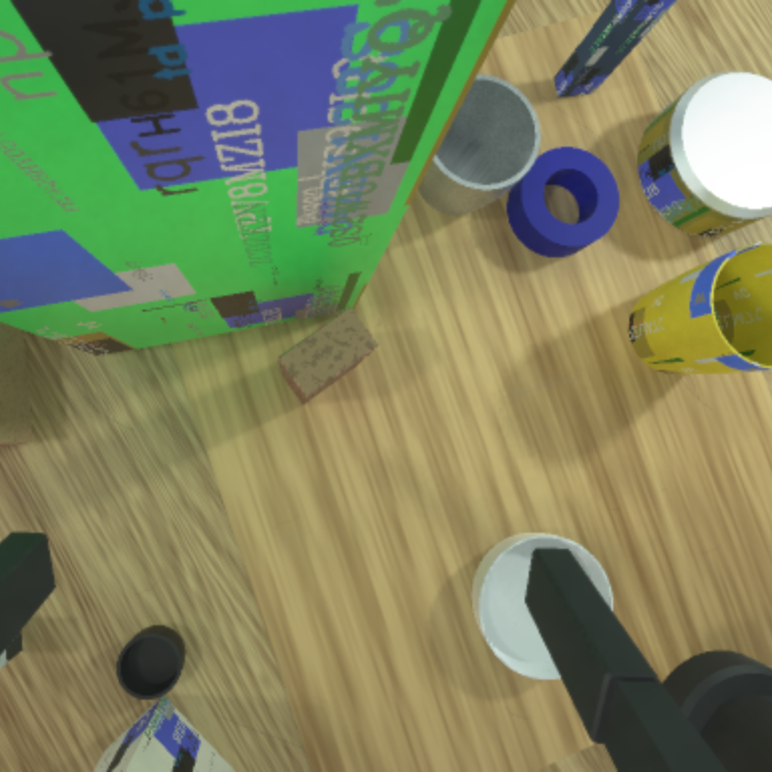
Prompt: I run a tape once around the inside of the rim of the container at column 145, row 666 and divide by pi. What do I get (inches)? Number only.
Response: 1.1

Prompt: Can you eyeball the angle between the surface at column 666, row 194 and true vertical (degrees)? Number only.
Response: 0

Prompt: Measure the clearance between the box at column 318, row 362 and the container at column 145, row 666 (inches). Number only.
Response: 5.3

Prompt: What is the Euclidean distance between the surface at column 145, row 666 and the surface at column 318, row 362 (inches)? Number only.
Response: 7.3

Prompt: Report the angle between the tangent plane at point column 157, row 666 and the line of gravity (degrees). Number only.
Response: 90

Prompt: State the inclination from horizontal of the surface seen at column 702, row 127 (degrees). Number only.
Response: 0

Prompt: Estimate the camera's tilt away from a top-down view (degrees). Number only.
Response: 11

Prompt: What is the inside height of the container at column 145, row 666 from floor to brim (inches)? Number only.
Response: 0.4

